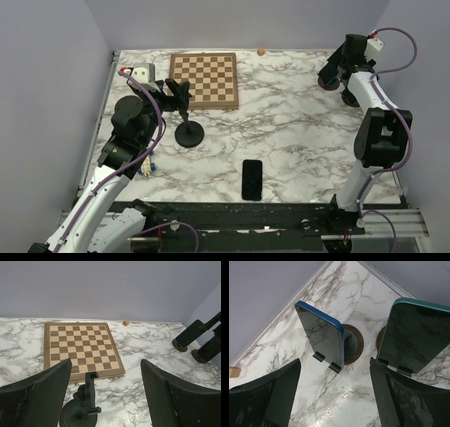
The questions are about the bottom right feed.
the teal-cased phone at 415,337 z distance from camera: 0.16 m
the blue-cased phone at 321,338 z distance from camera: 0.20 m
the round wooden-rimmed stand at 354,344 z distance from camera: 0.29 m
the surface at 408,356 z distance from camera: 0.20 m
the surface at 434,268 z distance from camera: 0.23 m
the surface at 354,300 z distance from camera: 0.32 m
